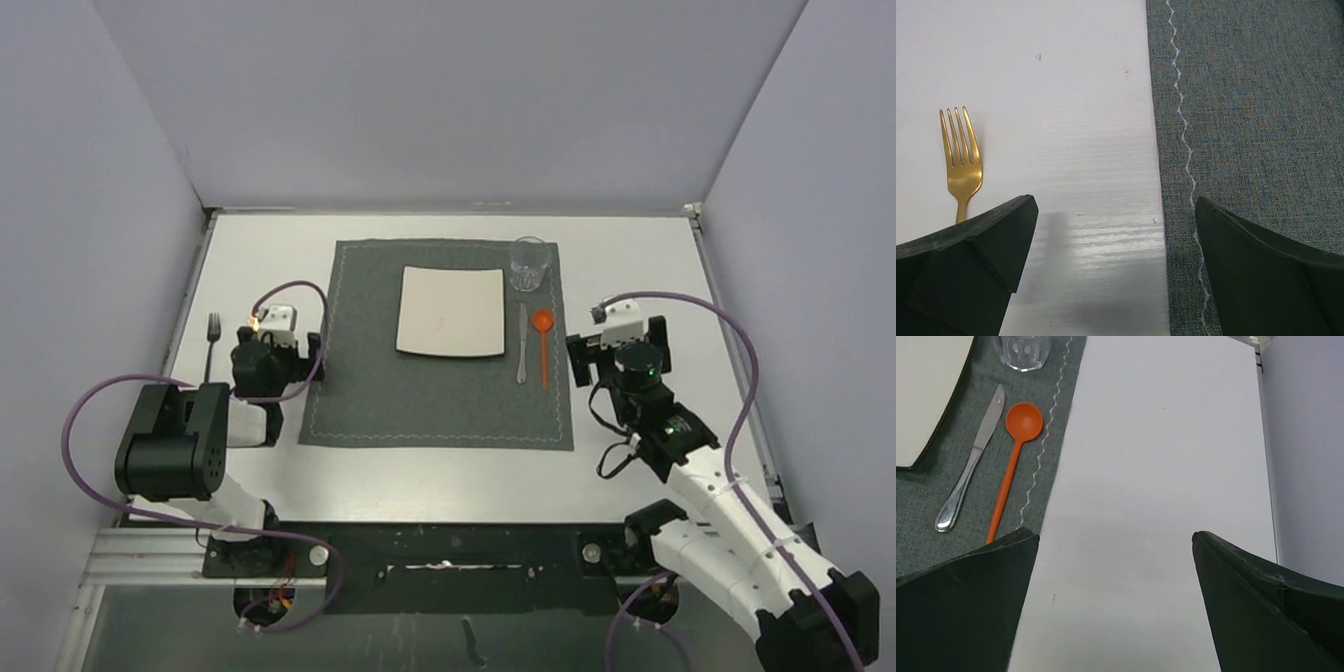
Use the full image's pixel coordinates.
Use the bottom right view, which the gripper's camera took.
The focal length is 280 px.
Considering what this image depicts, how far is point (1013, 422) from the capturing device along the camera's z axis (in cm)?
31.8

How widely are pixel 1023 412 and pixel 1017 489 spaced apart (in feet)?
0.30

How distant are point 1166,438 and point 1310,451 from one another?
0.734ft

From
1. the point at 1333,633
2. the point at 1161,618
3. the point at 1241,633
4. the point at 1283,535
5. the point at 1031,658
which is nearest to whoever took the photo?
the point at 1333,633

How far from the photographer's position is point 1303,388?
0.45 metres

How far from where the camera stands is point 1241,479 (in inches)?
16.15

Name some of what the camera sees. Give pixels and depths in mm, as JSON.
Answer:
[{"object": "placemat", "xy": [917, 497], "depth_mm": 271}]

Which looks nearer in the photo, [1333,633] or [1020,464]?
[1333,633]

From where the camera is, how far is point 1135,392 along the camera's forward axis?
0.40 m

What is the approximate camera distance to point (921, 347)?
1.022ft

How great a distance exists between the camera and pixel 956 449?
0.968ft

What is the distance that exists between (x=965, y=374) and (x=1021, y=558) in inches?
11.67

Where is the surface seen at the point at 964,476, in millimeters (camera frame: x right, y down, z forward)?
(-163, -27, 289)

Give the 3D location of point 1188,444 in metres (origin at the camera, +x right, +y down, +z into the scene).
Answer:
(0.103, -0.083, 0.399)

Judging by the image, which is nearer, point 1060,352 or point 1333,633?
point 1333,633

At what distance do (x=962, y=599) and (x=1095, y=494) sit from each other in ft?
0.83

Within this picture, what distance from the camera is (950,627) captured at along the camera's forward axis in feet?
0.24

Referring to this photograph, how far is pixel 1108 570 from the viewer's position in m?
0.31
